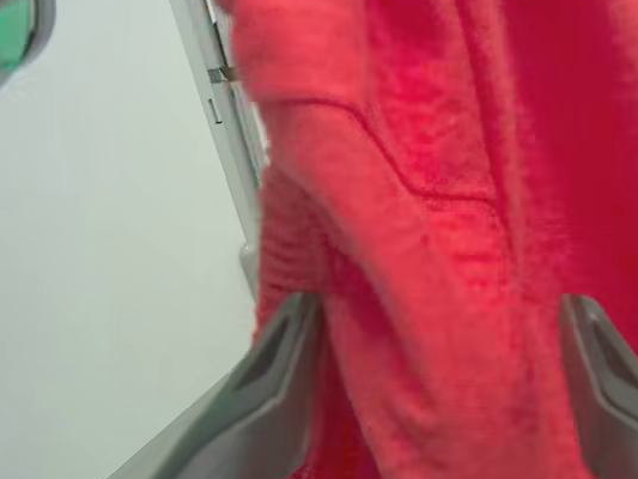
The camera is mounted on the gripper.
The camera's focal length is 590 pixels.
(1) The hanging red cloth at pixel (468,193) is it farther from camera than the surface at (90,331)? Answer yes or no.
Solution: No.
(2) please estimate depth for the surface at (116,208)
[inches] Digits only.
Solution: 30.4
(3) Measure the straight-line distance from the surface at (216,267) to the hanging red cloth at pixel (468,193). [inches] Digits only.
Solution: 32.4
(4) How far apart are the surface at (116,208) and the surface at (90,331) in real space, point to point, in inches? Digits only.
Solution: 5.9
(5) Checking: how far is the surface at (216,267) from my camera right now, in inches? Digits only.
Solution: 35.7
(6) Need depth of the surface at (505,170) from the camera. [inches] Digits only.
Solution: 4.4
